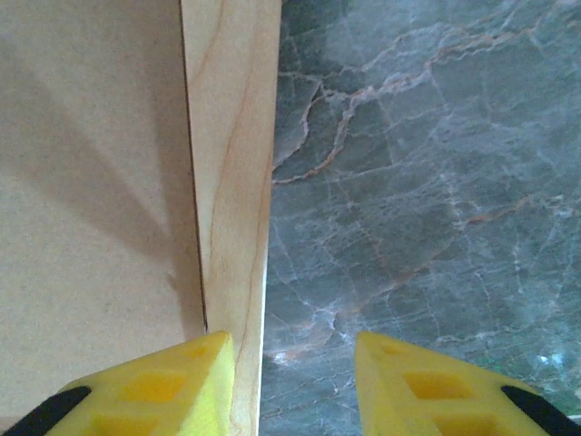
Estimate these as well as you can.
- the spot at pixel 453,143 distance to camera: 8.4cm.
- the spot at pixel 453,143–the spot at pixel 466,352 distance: 8.7cm.
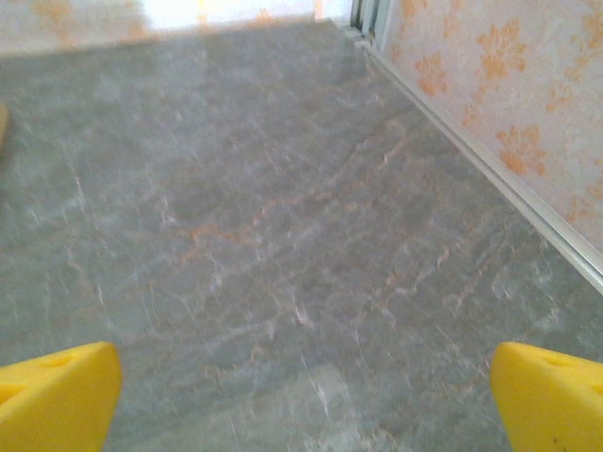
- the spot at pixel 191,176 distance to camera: 25.2cm.
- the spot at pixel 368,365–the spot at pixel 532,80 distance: 28.5cm.
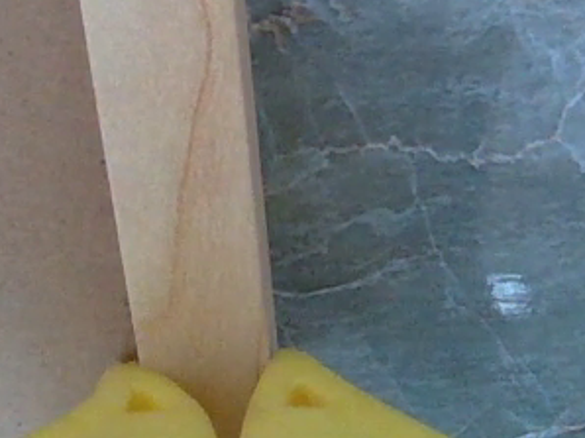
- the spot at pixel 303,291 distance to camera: 10.3cm.
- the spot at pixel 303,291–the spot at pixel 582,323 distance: 3.6cm.
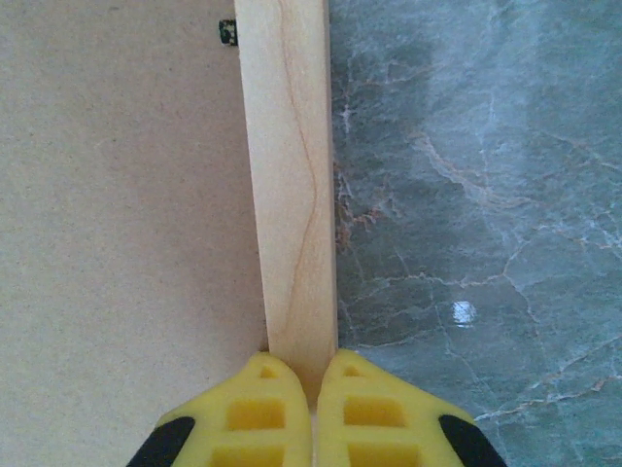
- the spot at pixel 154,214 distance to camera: 9.5cm.
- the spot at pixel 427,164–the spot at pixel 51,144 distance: 9.0cm.
